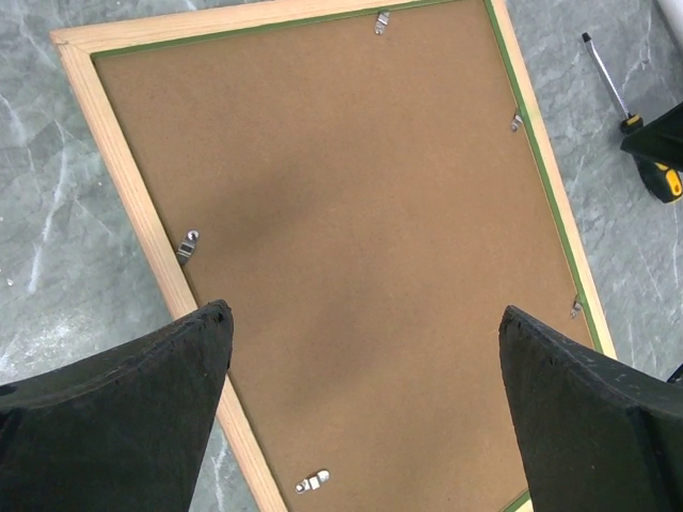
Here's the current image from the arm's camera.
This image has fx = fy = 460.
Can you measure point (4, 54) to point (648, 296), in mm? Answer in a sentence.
It comes to 570 mm.
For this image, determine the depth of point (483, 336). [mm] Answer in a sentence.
The camera is 369 mm from point (483, 336).
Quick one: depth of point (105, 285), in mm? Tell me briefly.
Somewhere near 281 mm.
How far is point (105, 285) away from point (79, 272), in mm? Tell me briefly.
~15 mm
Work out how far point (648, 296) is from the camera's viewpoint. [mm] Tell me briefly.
463 mm.
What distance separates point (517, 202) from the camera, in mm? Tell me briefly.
Depth: 388 mm.
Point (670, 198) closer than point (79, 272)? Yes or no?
No.
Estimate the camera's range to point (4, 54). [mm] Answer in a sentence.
It's 269 mm away.
